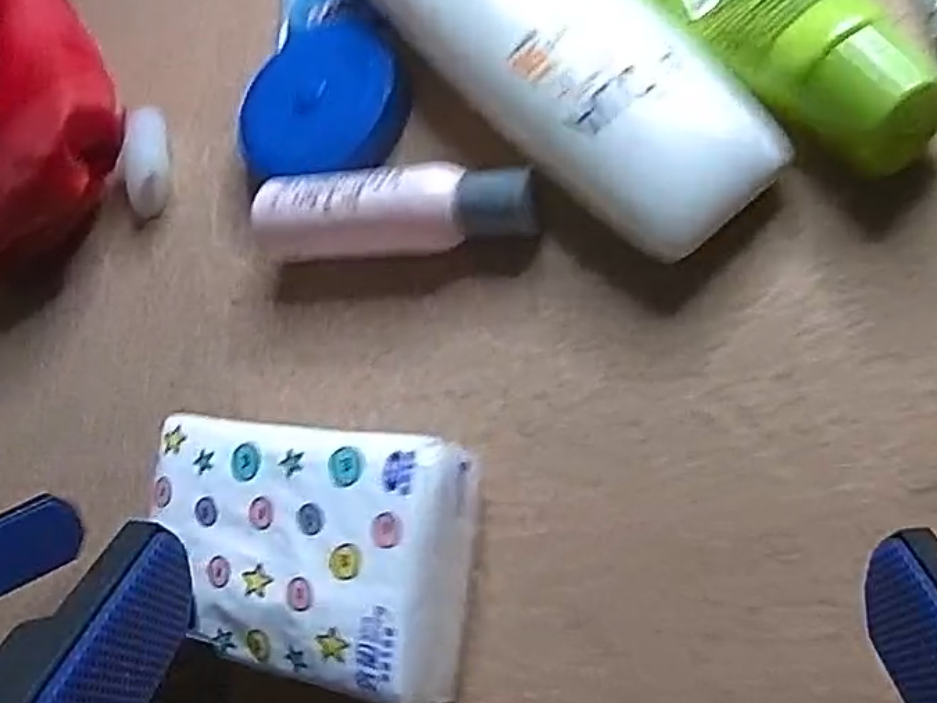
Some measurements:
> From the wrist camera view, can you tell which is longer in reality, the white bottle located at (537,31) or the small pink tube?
The white bottle
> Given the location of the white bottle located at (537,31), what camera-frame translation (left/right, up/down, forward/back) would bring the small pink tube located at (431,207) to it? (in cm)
2.4 centimeters to the right, 3.9 centimeters up, 0.8 centimeters back
